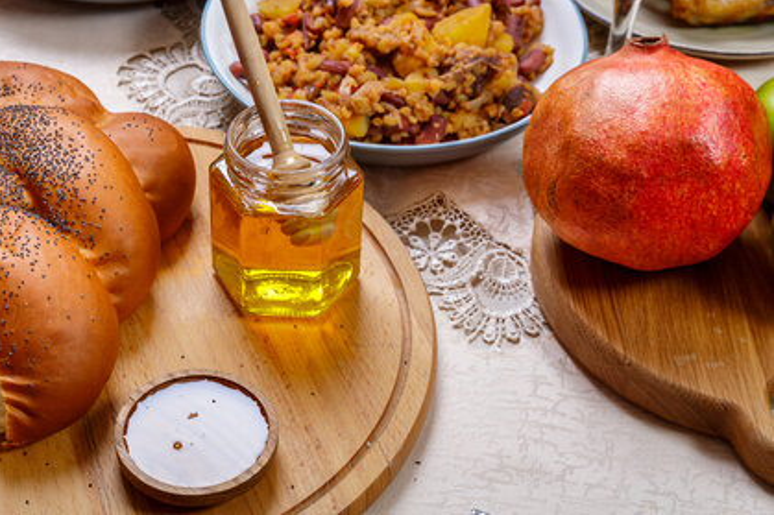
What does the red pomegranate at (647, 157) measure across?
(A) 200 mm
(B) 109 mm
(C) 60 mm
B

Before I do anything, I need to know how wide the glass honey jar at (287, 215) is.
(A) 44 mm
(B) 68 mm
B

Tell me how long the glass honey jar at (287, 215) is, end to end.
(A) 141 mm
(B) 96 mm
B

